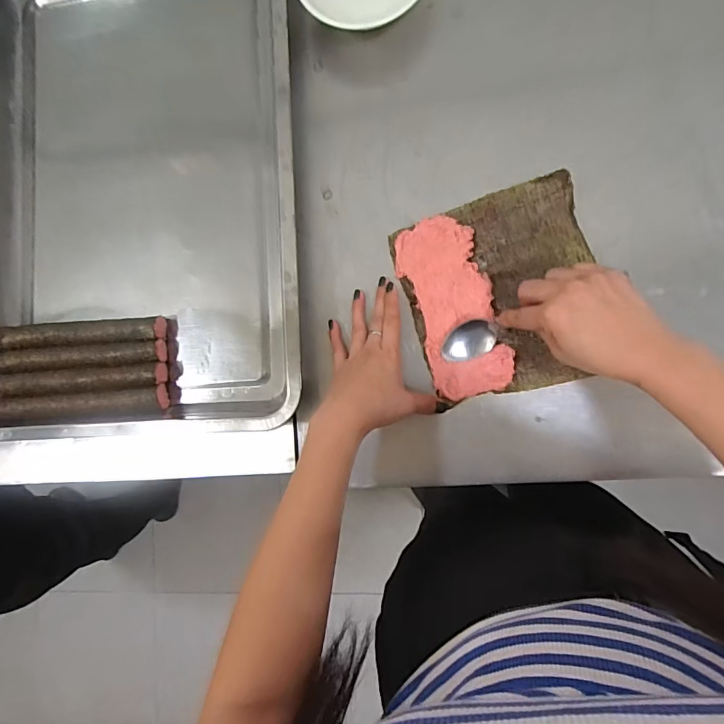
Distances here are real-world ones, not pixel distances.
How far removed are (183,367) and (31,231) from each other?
10.15 inches

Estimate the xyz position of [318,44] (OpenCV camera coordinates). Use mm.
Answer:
(-48, -342, 490)

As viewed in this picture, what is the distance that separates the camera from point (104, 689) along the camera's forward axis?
1.28m

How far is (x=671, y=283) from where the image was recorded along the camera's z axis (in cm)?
45.5

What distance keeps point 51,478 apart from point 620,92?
75.7cm

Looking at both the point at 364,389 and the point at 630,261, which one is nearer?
the point at 364,389

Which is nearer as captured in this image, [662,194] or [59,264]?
[662,194]

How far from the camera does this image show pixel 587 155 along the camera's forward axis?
47.2cm

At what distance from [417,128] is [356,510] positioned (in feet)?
3.26

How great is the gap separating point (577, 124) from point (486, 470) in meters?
0.36

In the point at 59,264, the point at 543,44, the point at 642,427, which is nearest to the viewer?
the point at 642,427

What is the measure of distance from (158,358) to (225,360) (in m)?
0.07

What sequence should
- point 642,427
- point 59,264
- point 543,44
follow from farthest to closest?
point 59,264 → point 543,44 → point 642,427

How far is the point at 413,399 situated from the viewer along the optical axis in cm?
43.0

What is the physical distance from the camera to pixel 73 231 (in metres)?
0.54

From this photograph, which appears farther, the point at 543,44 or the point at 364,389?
the point at 543,44

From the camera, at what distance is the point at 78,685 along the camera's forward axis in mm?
1262

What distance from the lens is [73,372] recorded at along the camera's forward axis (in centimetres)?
48.9

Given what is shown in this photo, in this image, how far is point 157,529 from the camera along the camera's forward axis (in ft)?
4.27

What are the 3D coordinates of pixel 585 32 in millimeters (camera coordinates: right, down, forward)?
(228, -339, 479)

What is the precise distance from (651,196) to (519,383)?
0.23 m

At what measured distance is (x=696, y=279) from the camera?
452mm

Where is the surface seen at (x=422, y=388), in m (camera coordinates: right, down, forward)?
(0.061, 0.028, 0.474)
